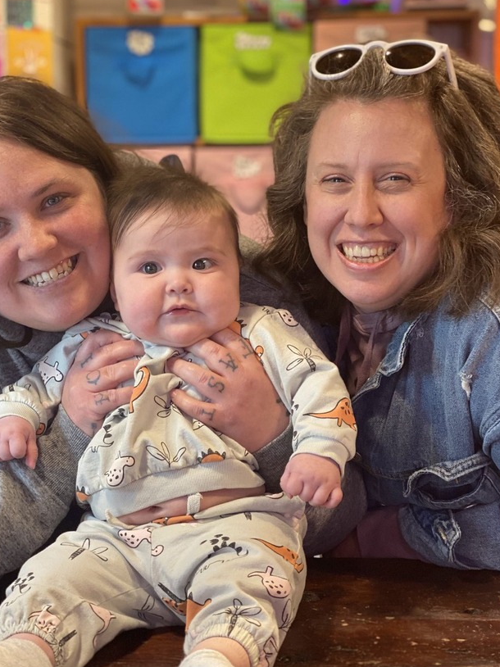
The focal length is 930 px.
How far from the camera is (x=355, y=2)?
183 inches

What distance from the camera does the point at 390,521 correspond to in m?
1.82

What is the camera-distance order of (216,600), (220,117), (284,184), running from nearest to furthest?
1. (216,600)
2. (284,184)
3. (220,117)

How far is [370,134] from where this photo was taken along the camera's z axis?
1.63m

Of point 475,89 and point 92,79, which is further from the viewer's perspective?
point 92,79

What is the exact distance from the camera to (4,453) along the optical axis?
60.6 inches

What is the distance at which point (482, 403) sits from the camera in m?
1.59

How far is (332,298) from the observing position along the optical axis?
6.15 ft

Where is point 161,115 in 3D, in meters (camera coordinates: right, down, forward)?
(-0.44, -1.08, 4.64)

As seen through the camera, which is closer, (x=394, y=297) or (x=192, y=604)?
(x=192, y=604)

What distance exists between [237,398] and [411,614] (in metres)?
0.45

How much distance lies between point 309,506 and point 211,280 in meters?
0.46

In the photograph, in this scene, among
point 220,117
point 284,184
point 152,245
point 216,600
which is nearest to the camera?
point 216,600

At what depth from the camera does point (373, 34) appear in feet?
14.7

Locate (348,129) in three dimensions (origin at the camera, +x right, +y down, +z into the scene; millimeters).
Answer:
(173, -358, 1650)

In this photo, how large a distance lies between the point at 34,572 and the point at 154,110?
356cm

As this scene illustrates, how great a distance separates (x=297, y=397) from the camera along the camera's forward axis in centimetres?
152

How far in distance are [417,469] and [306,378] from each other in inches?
12.6

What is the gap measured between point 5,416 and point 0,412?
0.04ft

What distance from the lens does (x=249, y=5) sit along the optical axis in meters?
4.55

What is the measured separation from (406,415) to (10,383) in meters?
0.74

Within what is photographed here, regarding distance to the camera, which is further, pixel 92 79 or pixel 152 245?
pixel 92 79

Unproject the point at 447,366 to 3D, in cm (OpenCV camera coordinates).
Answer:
(34, 6, 163)
